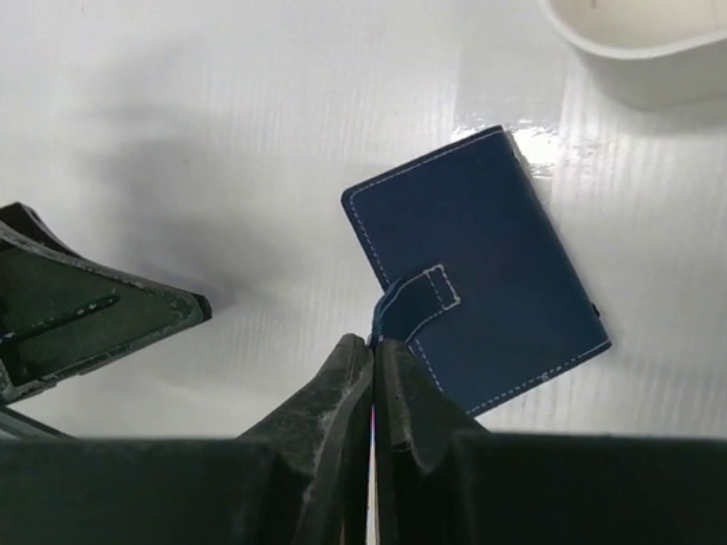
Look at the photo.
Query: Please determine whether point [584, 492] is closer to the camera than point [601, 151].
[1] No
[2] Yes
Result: 2
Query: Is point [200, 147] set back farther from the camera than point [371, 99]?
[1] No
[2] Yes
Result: 2
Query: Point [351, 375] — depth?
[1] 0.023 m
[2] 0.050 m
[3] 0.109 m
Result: 3
